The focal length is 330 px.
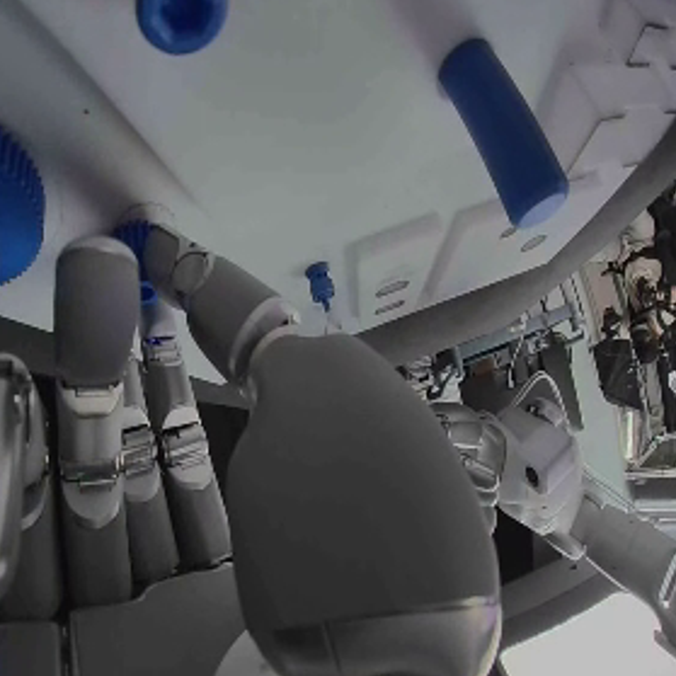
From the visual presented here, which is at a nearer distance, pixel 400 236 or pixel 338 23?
pixel 338 23

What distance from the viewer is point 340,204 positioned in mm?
134

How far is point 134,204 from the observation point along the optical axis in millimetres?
90

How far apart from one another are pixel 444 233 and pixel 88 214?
184 millimetres

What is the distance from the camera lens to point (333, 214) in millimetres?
140

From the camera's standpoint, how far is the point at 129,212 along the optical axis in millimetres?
90

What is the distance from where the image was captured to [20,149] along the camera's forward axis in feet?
0.17

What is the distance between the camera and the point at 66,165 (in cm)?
6.4

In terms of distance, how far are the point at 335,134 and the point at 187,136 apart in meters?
0.04

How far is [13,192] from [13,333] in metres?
0.13

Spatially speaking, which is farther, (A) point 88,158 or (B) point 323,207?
(B) point 323,207

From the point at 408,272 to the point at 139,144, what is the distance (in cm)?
17.0

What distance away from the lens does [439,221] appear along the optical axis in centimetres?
17.5

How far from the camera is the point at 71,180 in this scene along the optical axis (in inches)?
2.70

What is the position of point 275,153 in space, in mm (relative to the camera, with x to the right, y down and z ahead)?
(-16, -44, 91)

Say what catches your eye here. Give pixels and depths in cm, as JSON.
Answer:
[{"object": "blue peg", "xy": [502, 127], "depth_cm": 6.8}]

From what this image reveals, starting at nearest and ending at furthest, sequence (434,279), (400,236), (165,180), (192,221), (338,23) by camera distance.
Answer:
1. (338,23)
2. (165,180)
3. (192,221)
4. (400,236)
5. (434,279)

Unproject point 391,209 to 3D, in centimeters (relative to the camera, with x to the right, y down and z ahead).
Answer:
(2.7, -4.8, 15.4)
